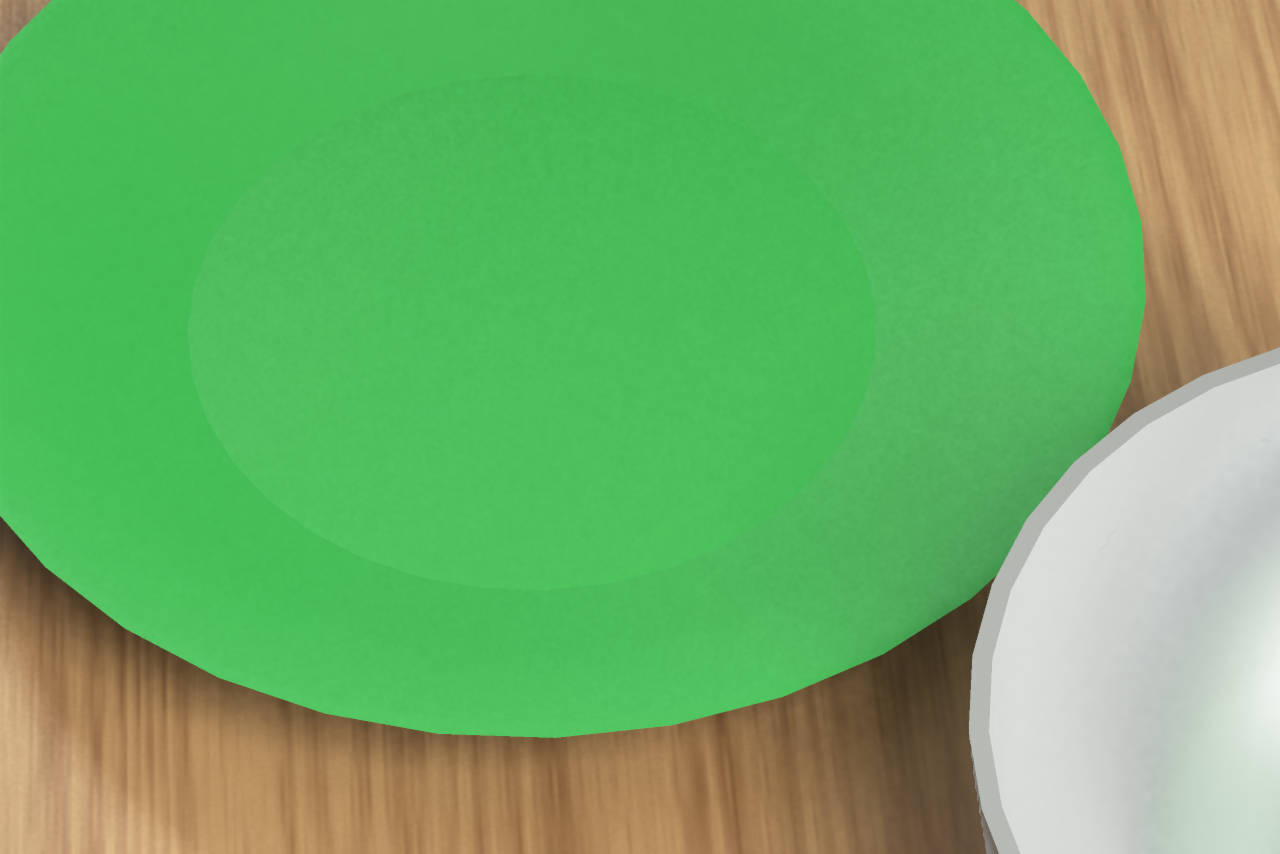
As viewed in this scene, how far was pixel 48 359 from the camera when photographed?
29.94 inches

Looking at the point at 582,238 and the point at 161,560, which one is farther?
the point at 582,238

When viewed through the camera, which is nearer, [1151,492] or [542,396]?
[1151,492]

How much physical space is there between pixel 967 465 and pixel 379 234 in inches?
4.70

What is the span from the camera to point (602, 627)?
731 millimetres

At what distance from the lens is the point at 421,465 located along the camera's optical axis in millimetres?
760

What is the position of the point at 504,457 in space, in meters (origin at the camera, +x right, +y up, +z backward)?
(-0.023, -0.005, -0.761)

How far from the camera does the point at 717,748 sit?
726 millimetres

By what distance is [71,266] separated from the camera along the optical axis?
77.7cm

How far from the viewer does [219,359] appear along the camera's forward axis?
0.775m

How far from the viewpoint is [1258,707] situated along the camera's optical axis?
0.719 metres

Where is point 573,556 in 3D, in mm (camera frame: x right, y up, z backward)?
(-11, -22, -747)

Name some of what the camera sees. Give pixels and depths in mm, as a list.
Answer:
- plate (548, 337): 779 mm

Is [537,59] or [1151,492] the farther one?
[537,59]

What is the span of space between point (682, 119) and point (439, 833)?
16.2 centimetres

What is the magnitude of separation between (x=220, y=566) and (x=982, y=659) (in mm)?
141

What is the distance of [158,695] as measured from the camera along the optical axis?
73.2cm

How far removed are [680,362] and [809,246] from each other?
0.036 metres
